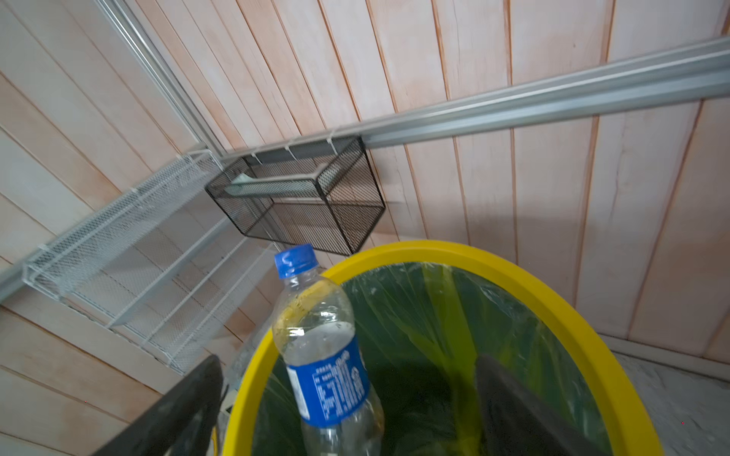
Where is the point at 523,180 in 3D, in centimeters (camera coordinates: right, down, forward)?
(23.4, -5.3, 33.7)

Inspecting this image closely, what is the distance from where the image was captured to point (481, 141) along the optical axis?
334 millimetres

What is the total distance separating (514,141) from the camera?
31.5 cm

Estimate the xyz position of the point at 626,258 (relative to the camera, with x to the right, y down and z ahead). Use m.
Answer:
(0.363, 0.043, 0.331)

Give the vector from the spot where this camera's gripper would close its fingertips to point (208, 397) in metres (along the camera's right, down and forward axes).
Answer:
(-0.044, 0.004, -0.010)

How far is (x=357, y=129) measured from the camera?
1.209ft

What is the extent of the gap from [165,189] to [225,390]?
0.441 m

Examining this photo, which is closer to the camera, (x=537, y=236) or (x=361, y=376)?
(x=361, y=376)

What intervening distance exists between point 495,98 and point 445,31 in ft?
0.300

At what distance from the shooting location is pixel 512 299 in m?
0.205

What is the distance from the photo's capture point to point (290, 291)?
6.52 inches

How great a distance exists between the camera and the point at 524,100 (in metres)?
0.250

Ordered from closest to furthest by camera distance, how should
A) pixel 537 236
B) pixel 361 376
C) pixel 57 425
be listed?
pixel 361 376 → pixel 537 236 → pixel 57 425

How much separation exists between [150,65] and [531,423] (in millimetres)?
744

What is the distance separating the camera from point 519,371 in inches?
8.57

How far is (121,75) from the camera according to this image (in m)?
0.517

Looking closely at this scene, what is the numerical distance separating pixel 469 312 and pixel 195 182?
0.549 metres

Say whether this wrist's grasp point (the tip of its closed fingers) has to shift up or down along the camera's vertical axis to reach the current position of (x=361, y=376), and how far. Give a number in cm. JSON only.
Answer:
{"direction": "down", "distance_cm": 3.7}

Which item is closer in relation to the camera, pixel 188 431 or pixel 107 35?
pixel 188 431

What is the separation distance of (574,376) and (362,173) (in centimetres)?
38.3

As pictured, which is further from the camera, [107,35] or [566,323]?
[107,35]

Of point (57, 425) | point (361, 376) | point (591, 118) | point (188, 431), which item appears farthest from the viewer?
point (57, 425)

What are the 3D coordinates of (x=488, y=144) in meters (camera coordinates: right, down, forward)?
(0.185, -0.096, 0.333)

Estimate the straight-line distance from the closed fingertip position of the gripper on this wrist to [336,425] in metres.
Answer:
0.077

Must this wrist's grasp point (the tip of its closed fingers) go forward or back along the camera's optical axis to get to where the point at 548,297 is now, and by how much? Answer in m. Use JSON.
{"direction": "forward", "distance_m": 0.087}

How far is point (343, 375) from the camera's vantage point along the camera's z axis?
0.148m

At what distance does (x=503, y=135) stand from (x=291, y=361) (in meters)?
0.334
